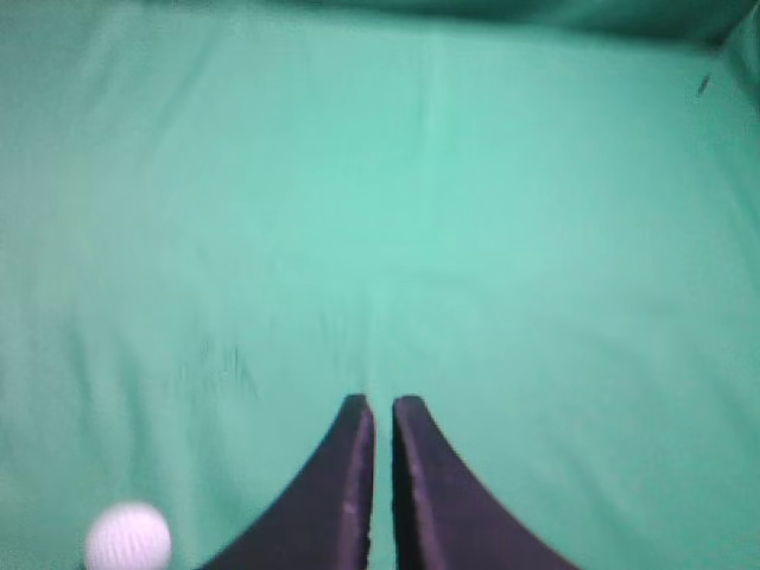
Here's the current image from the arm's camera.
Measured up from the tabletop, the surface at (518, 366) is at 0.0 in.
